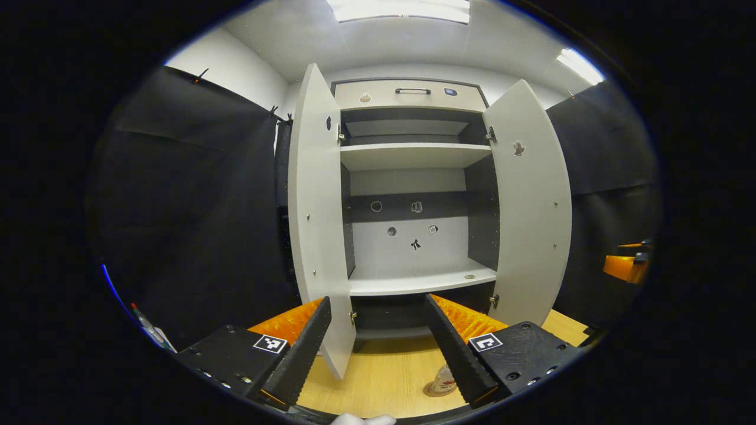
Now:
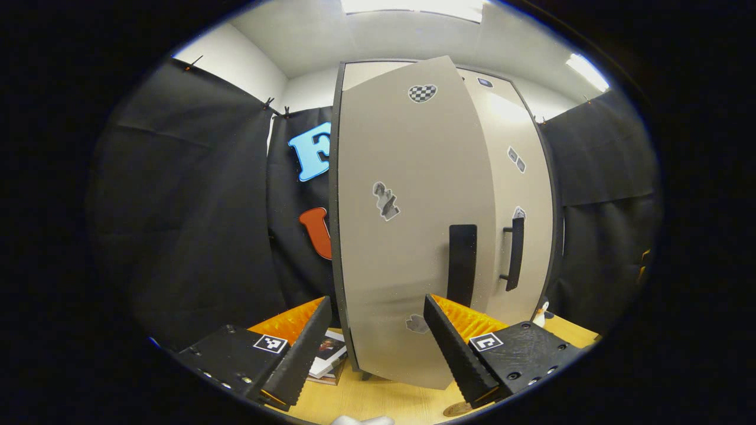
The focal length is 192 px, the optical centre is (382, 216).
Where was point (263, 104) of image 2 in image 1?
[268, 112]
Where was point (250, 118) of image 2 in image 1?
[257, 125]
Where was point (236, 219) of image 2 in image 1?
[249, 214]
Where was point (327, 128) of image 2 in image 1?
hidden
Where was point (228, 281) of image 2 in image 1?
[242, 267]
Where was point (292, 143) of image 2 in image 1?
hidden
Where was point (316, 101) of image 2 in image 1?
hidden
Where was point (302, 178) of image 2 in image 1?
hidden
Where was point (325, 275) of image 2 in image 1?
hidden
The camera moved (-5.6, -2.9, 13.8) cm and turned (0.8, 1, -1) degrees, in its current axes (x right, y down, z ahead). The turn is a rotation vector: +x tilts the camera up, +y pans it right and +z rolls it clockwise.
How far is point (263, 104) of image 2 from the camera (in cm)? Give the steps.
Match in image 1: (268, 112)
Lens distortion: too large to triangulate
Depth by eye ≈ 70.6 cm
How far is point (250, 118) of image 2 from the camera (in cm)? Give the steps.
Match in image 1: (257, 125)
Lens distortion: too large to triangulate
Depth by eye ≈ 64.4 cm
